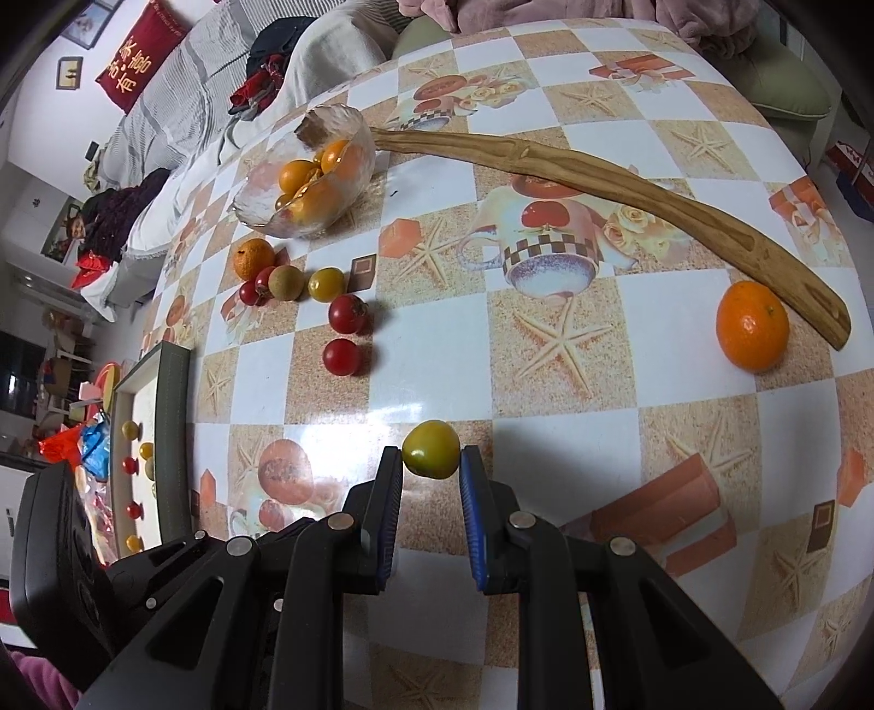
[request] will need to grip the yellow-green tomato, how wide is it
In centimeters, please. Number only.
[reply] 2.1
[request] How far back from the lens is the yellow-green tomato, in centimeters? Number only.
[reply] 11.6
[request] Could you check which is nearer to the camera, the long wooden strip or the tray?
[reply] long wooden strip
